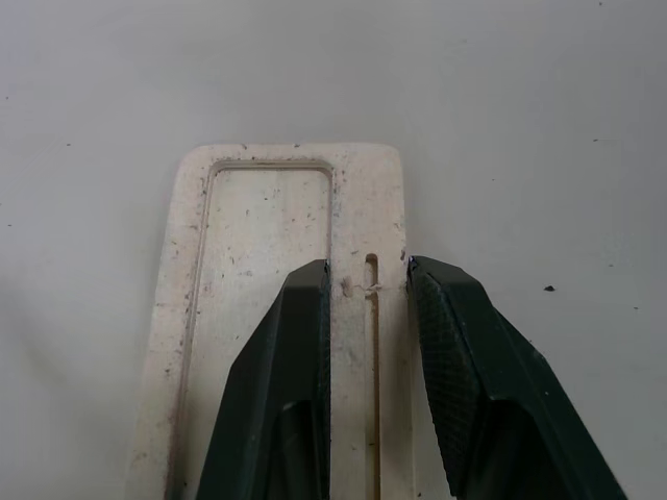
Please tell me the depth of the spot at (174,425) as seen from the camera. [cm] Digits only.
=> 9.0
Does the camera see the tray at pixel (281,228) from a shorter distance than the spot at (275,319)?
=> nope
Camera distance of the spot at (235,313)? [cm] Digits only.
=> 10.7
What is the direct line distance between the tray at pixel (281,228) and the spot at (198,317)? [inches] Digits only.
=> 1.3
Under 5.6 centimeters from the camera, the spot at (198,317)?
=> nope
